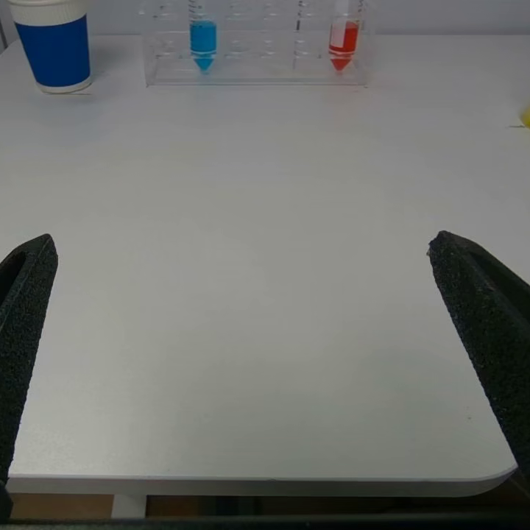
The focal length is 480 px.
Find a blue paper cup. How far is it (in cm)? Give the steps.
Position in the image: (44, 43)
Opposite edges: (23, 47), (87, 44)
Apparent size = √((87 - 23)² + (47 - 44)²) = 64 px
True size ≈ 6.4 cm
Distance from the camera = focal length · true size / apparent size = 480 · 6.4 / 64 = 48.0 cm
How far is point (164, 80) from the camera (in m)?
0.535
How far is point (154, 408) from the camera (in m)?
0.235
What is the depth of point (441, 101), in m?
0.490
